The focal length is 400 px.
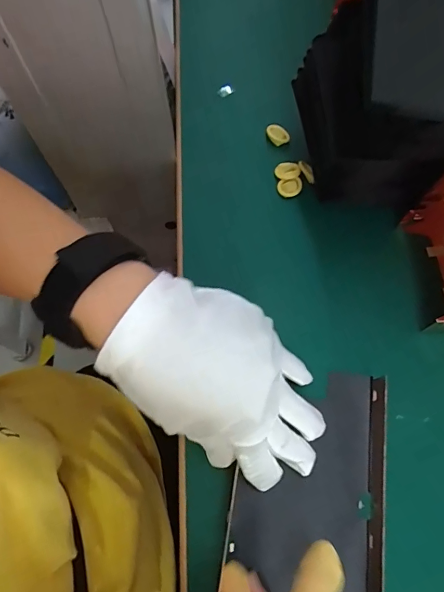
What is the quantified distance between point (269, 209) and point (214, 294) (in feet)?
0.43

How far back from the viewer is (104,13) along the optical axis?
0.25m

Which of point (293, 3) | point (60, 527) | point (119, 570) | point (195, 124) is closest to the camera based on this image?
point (60, 527)

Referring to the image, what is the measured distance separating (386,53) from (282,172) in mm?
125

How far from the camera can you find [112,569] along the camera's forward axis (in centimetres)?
27.8

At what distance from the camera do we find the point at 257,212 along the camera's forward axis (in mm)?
324

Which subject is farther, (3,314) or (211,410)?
(3,314)

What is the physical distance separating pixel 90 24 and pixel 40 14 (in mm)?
30

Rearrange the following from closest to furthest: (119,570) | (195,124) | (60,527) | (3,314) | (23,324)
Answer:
(60,527)
(119,570)
(195,124)
(3,314)
(23,324)

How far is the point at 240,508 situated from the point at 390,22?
276 mm

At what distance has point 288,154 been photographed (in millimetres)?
334

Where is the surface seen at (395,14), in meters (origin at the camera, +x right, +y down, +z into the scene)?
(0.088, -0.142, 0.203)

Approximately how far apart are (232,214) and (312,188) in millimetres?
67

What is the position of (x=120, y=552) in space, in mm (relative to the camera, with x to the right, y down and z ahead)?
(-73, 184, 288)

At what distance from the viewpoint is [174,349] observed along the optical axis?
18.6 cm

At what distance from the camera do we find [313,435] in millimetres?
247

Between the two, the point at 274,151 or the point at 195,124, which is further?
the point at 195,124

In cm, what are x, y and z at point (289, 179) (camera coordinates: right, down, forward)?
(5.3, -9.2, 31.8)

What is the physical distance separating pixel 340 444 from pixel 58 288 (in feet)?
0.64

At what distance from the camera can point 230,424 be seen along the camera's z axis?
185mm

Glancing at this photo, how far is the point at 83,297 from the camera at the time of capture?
0.19m

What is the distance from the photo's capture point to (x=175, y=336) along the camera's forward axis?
0.19m

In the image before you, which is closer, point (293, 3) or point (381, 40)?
point (381, 40)
